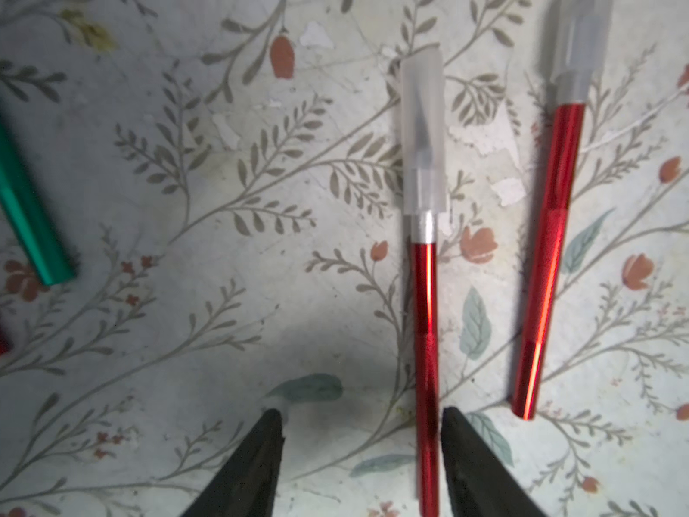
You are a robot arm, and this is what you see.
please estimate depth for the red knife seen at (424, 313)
Roughly 8.9 cm.
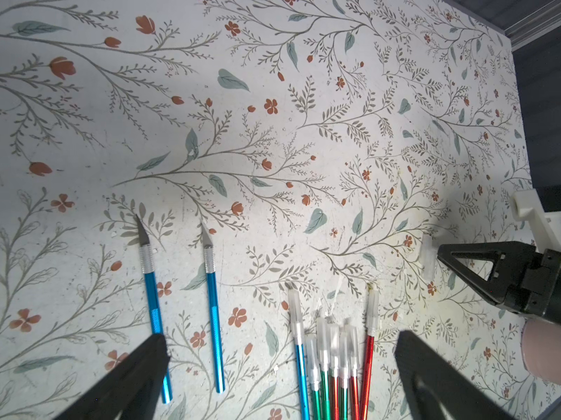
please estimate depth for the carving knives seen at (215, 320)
Roughly 19.9 cm.
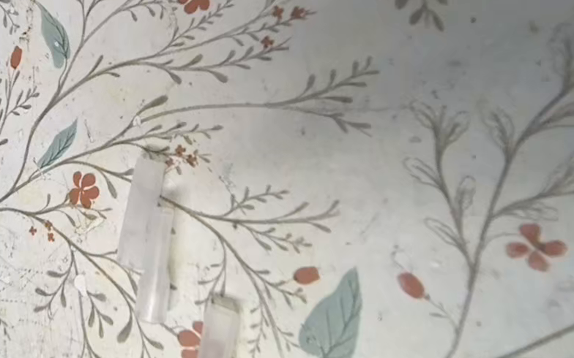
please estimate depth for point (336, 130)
Roughly 17.8 cm.
